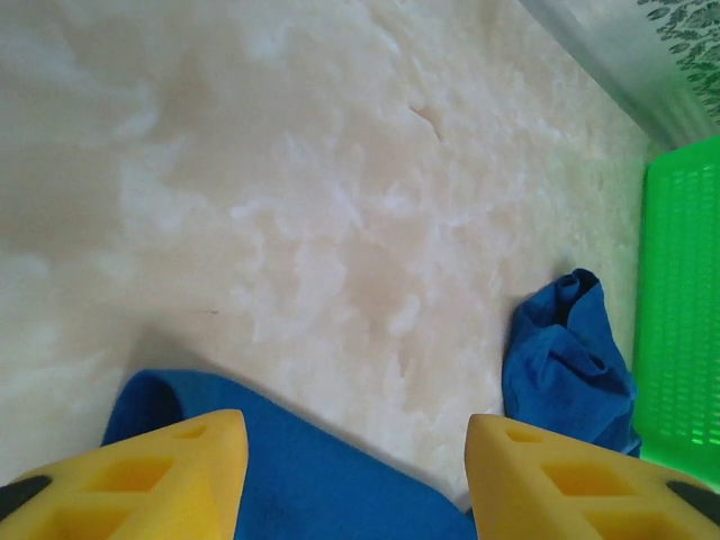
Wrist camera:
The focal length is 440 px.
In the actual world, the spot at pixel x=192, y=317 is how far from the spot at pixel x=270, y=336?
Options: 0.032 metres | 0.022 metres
0.032 metres
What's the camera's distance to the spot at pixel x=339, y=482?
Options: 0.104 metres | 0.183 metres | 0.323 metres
0.183 metres
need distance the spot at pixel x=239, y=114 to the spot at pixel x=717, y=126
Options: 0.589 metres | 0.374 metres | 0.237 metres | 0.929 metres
0.589 metres
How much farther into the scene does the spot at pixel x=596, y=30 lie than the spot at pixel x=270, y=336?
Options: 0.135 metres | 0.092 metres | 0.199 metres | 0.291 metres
0.199 metres
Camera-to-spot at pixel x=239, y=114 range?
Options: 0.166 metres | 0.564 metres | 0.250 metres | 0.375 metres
0.166 metres
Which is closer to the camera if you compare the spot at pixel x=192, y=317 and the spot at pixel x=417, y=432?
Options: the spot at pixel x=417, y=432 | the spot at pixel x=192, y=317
the spot at pixel x=192, y=317
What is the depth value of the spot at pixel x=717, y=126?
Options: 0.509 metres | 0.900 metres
0.509 metres
